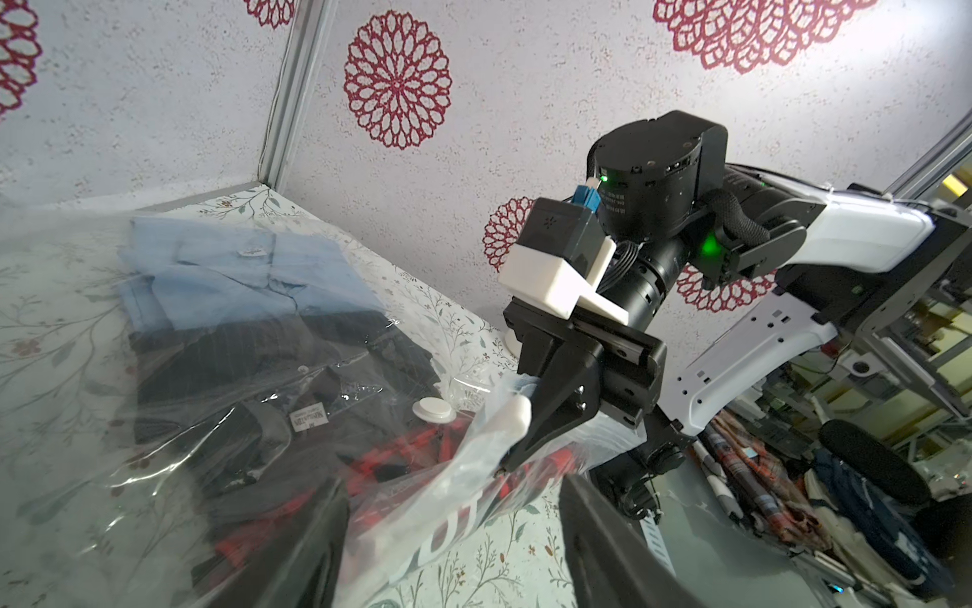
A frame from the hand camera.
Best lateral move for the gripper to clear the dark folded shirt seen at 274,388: right.
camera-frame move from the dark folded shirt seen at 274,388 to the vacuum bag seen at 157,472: 3.5 cm to the left, 3.6 cm down and 9.5 cm back
